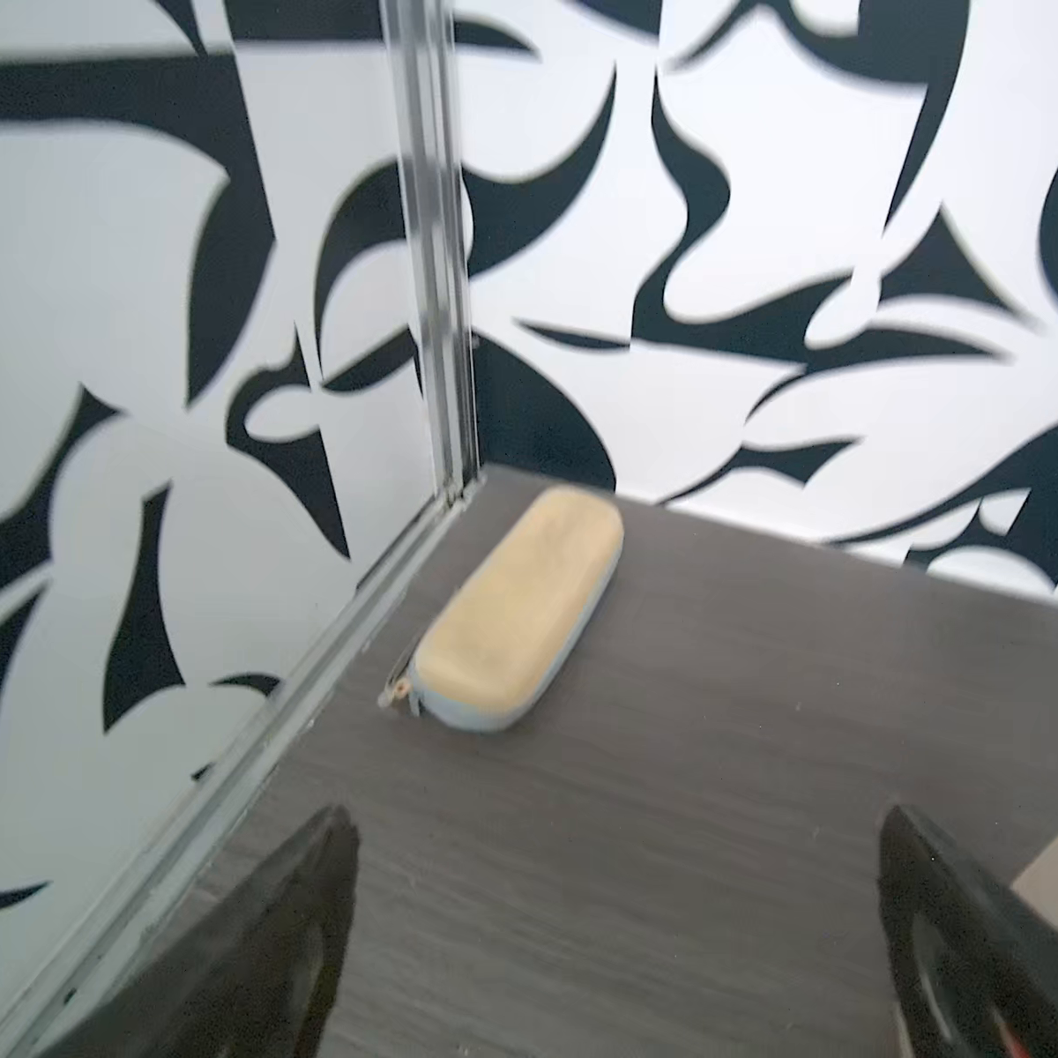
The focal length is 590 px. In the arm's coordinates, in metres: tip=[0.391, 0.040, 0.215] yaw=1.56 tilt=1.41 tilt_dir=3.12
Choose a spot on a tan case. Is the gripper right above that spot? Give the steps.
Tan case: at (517, 624)
Going straight down, the gripper lands: below the picture
Offset right in the picture ~ -0.038 m
Offset up in the picture ~ 0.198 m
Picture right, in the arm's axes = (cos(yaw), sin(yaw)) = (cos(1.56), sin(1.56)) = (0.011, 1.000)
Picture up, in the arm's axes = (-sin(yaw), cos(yaw)) = (-1.000, 0.011)
Move = offset right * picture right + offset up * picture up = -0.038 * (0.011, 1.000) + 0.198 * (-1.000, 0.011) = (-0.198, -0.036) m
Target = tip + move = (0.391, 0.040) + (-0.198, -0.036) = (0.193, 0.004) m
Distance to move = sqrt((-0.198)**2 + (-0.036)**2) = 0.201 m
Lined up (within 0.02 m)? 0.201 >= 0.02, so no
